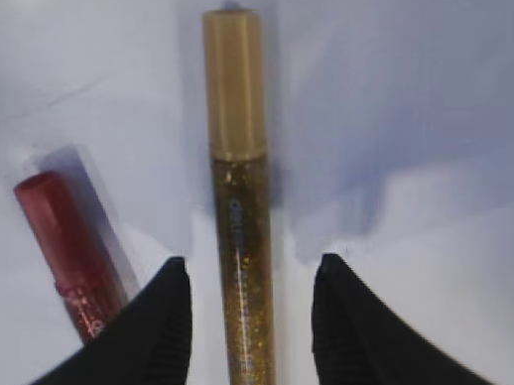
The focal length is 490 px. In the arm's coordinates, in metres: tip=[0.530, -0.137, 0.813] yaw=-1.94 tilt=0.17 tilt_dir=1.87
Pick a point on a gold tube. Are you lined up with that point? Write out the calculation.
Gold tube: pixel (230, 31)
Going straight down, the gripper lands at: (249, 266)
Error right in the image ≈ -0.005 m
Error up in the image ≈ 0.057 m
Image right, in the arm's axes = (cos(yaw), sin(yaw)) = (cos(-1.94), sin(-1.94)) = (-0.361, -0.933)
Image up, in the arm's axes = (-sin(yaw), cos(yaw)) = (0.933, -0.361)
Move = error right × image right + error up × image up = -0.005 × (-0.361, -0.933) + 0.057 × (0.933, -0.361) = (0.055, -0.016) m
New position = tip + move = (0.530, -0.137) + (0.055, -0.016) = (0.585, -0.153) m
Length of the move = √(0.055² + (-0.016)²) = 0.057 m
Lined up (within 0.02 m)? 0.057 ≥ 0.02, so no
